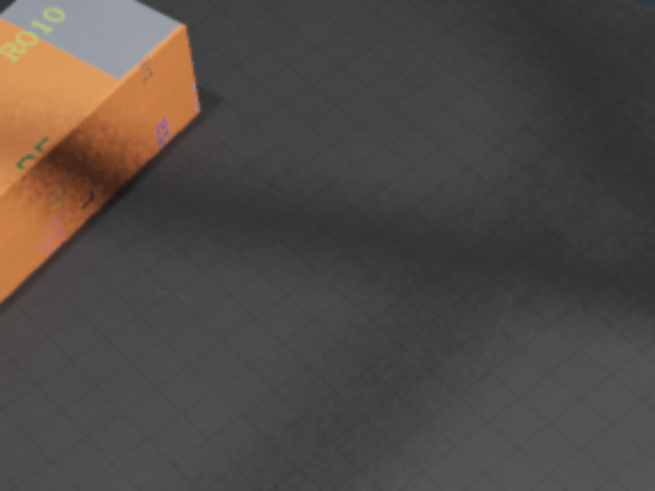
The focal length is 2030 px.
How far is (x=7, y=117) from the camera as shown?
1.772ft

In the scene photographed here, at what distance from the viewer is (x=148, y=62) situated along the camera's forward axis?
552mm

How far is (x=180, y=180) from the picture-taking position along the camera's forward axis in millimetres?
570

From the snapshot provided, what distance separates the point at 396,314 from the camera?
1.753 ft
